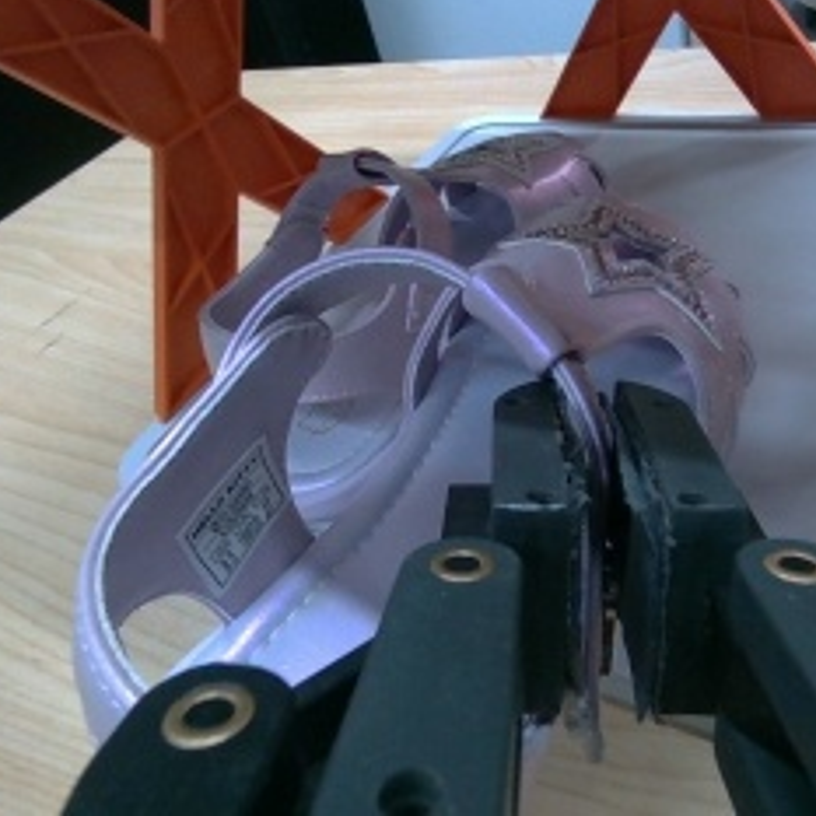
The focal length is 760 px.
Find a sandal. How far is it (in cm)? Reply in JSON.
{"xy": [600, 299], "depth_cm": 12.9}
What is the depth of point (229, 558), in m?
0.14
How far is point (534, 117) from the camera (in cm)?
37.8
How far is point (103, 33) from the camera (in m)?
0.23
